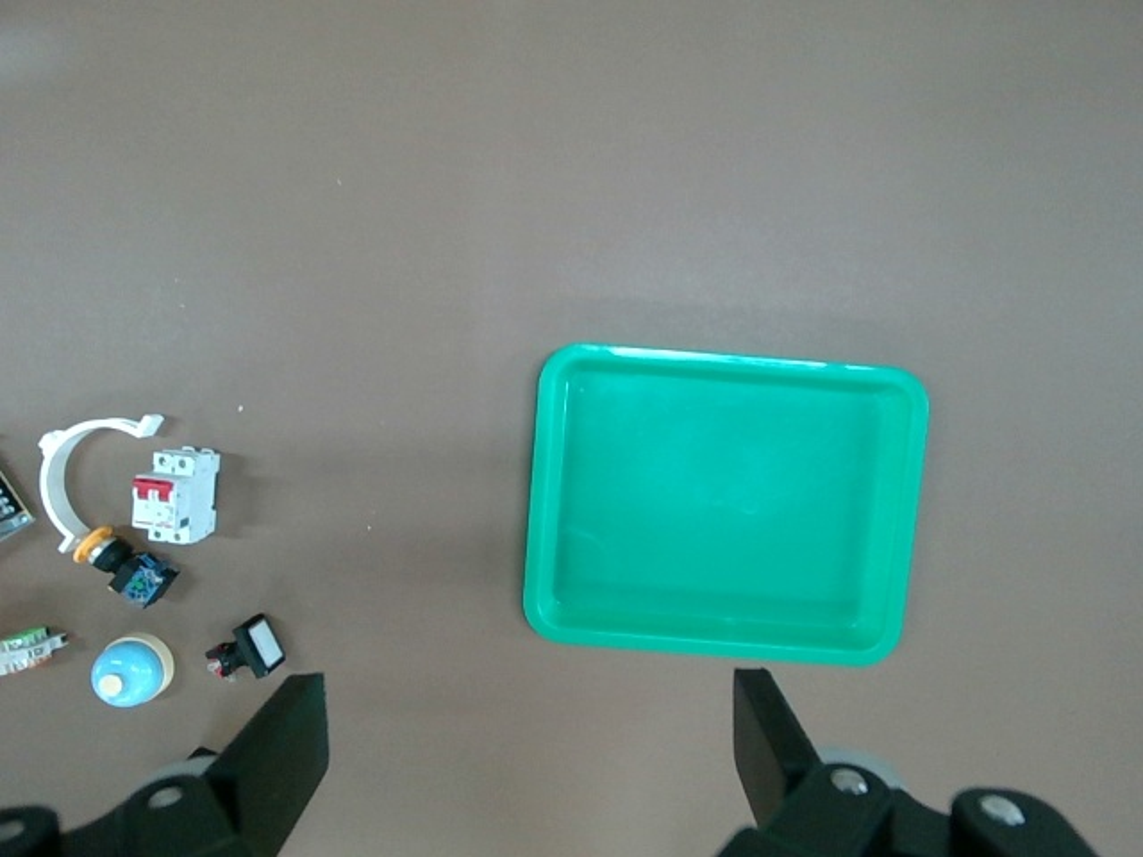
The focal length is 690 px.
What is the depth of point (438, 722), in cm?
64.7
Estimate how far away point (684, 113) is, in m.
0.589
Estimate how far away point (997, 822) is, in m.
0.092
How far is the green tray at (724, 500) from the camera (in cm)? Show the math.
Physical size ~ 33.8 cm
Edge pixels: (529, 491), (917, 521)
Size in pixels = sqrt((917 - 529)**2 + (521 - 491)**2) = 389 px
Distance = focal length * physical size / size in pixels = 690 * 33.8 / 389 = 60.0 cm
